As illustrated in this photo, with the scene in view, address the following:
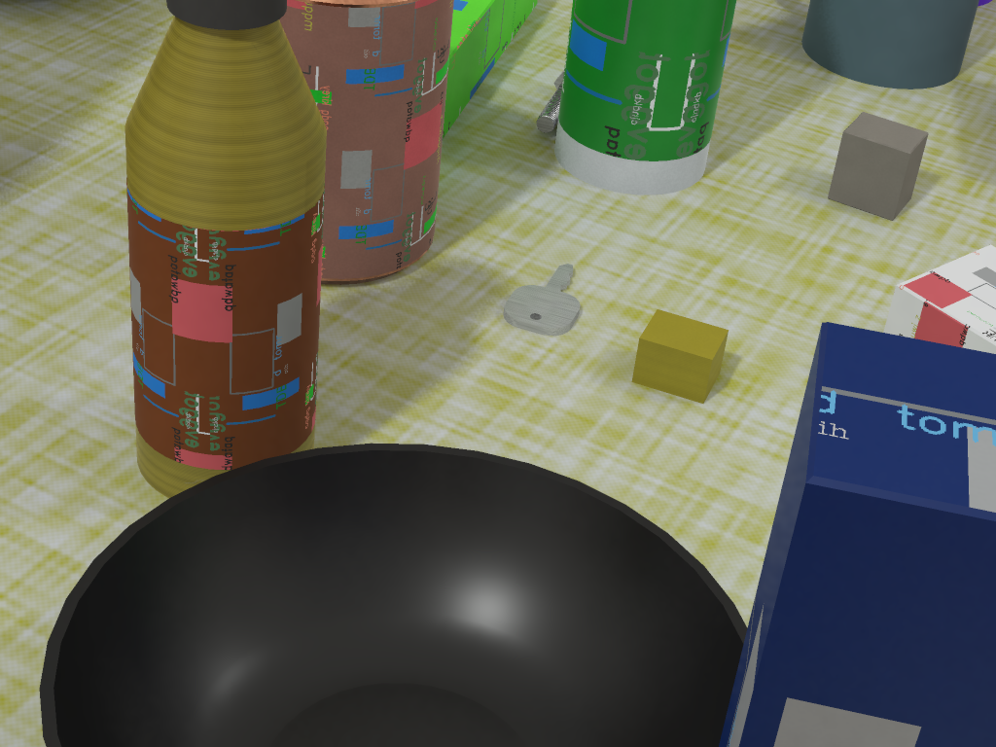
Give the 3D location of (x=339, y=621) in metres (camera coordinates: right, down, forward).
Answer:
(-0.041, 0.065, 0.448)

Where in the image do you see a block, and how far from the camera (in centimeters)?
(877, 165), 66.4 centimeters

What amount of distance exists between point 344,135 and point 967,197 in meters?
0.275

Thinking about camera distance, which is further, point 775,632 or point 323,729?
point 323,729

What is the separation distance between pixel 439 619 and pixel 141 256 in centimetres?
12.4

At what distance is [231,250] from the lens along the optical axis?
0.445 meters

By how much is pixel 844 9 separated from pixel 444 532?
406 millimetres

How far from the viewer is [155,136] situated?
435mm

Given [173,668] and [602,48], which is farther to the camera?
[602,48]

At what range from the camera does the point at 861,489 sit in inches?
8.76

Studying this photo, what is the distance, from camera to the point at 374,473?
454 millimetres

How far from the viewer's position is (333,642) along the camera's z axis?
0.446 metres

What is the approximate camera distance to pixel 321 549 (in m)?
0.451

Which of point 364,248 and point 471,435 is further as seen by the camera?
point 364,248

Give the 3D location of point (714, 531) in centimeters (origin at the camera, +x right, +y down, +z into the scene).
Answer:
(6.4, 4.7, 50.8)

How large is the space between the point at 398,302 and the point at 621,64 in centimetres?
13.1

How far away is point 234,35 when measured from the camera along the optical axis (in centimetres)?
42.5

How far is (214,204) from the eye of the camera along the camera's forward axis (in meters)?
0.437
